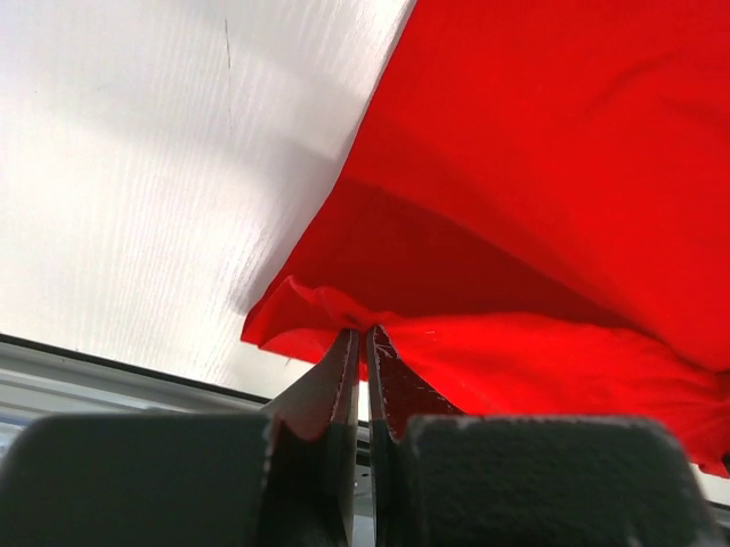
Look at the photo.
The red cloth seen at <548, 171> appears at a camera distance of twenty-one centimetres.
The estimated depth of pixel <671, 78> from the camera is eighteen centimetres.
Relative to the camera, pixel <114, 396> sits at a depth of thirty-two centimetres.
The 3D distance between pixel <307, 96> and pixel <291, 375> comes to nineteen centimetres.
